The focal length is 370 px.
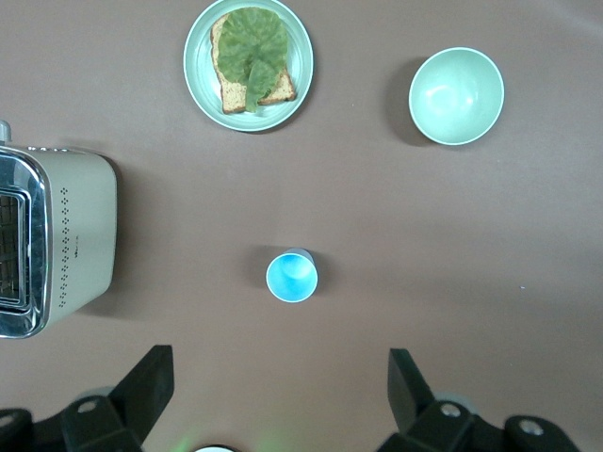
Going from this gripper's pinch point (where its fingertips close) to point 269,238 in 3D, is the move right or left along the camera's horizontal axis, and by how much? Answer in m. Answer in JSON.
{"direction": "left", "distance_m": 0.049}

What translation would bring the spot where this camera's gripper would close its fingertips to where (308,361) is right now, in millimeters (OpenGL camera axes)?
(18, -177, -499)

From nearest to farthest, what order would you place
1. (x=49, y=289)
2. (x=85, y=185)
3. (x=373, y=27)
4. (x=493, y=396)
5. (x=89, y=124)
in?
(x=49, y=289) → (x=85, y=185) → (x=373, y=27) → (x=89, y=124) → (x=493, y=396)

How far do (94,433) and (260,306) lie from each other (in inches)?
22.28

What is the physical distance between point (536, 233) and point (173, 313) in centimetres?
64.3

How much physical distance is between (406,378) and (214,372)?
2.047ft

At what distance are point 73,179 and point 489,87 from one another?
606 mm

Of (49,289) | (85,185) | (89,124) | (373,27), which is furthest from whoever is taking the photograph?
(89,124)

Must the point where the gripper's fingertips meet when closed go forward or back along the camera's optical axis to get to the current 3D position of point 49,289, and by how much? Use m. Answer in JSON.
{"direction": "forward", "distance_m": 0.309}

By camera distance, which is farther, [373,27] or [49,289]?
[373,27]

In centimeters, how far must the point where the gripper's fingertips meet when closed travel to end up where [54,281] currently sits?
44.9

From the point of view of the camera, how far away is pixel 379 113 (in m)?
0.58

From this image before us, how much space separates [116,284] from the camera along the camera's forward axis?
2.135 ft

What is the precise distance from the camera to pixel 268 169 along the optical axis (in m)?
0.60

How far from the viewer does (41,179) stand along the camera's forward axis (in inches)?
17.45

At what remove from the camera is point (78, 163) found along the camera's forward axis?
523mm

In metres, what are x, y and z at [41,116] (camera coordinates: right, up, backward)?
(-0.437, 0.190, -0.602)

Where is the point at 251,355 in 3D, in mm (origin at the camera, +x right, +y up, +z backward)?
(-98, -229, -666)

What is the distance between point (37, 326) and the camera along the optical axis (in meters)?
0.48

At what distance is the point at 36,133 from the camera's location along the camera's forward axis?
608 mm

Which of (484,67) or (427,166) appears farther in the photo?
(427,166)

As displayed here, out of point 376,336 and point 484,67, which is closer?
point 484,67

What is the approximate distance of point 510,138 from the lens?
1.909 feet

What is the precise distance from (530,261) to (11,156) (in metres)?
0.77

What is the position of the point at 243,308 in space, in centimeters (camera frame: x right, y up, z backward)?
(-10.8, -14.0, -65.0)

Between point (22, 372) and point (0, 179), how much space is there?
0.45 m

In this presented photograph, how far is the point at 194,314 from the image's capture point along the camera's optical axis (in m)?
0.66
